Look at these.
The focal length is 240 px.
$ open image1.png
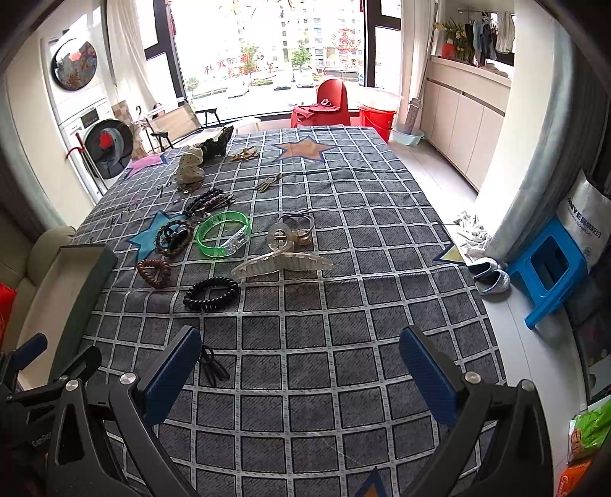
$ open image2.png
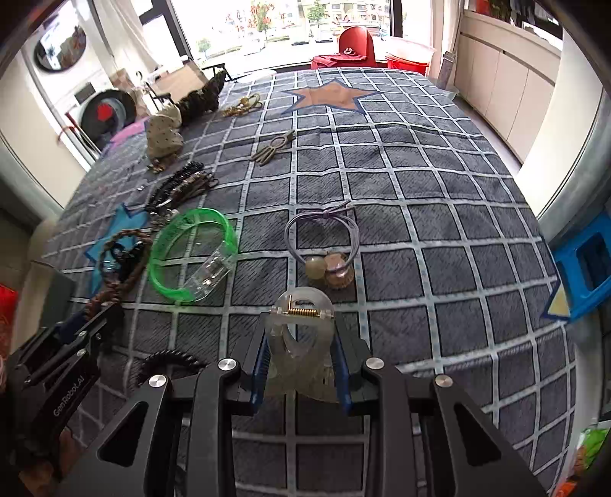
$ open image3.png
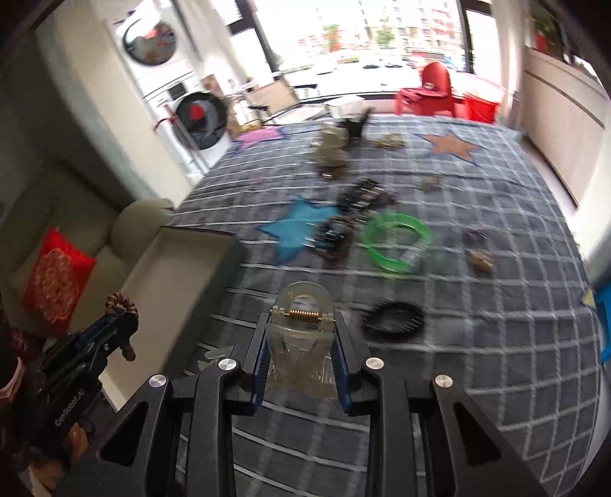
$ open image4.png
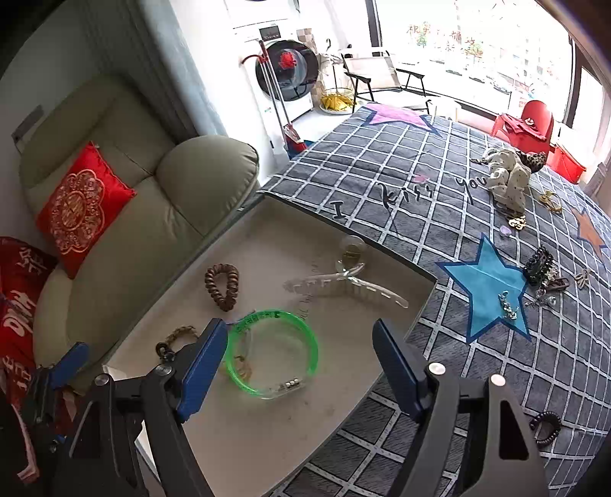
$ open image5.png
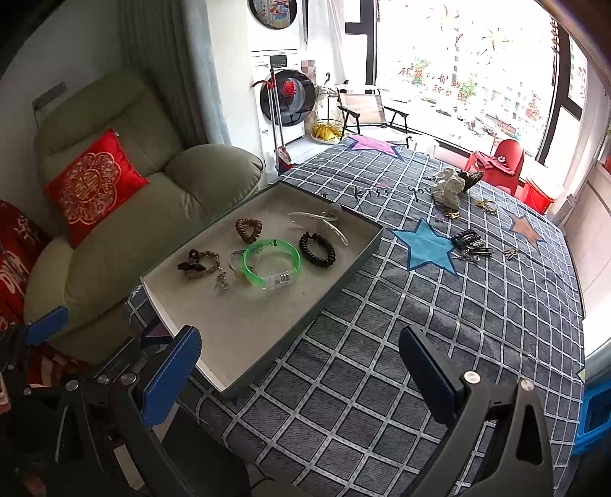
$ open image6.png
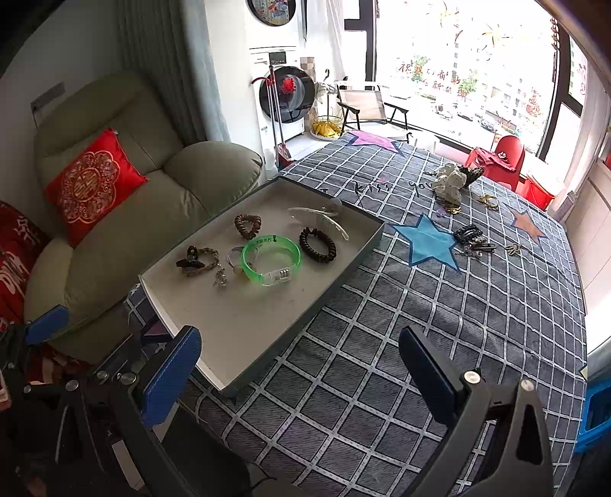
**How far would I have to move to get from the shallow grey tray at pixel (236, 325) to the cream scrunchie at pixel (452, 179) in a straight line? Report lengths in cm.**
~46.0cm

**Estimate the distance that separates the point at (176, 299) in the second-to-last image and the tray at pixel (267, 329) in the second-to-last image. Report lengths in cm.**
~13.8cm

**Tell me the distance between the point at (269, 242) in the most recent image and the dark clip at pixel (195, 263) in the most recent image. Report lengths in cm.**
~11.1cm

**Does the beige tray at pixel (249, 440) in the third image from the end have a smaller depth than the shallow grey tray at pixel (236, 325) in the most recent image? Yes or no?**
yes

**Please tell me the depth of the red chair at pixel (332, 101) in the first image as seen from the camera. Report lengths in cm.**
~152.3cm

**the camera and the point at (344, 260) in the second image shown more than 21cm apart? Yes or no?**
no

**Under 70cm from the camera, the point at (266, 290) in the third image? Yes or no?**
yes

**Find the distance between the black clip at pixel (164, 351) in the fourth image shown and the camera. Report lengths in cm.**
~19.6cm

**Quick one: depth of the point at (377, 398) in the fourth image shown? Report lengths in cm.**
~15.8cm

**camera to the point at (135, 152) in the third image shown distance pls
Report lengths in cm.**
~84.1cm

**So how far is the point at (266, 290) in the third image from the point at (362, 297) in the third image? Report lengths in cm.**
~11.3cm

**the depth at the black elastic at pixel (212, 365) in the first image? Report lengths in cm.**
~19.7cm

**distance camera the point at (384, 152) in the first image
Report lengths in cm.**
~45.1cm

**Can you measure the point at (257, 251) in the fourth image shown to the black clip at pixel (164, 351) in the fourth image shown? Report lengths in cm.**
~14.9cm

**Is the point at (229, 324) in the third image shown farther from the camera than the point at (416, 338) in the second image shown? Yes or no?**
yes

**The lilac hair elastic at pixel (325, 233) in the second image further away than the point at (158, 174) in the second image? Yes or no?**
no

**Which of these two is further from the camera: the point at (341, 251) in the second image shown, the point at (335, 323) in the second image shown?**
the point at (341, 251) in the second image shown

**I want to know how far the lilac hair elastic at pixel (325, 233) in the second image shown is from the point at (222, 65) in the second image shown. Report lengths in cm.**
~168.9cm

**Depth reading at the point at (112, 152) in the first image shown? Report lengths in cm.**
~130.8cm

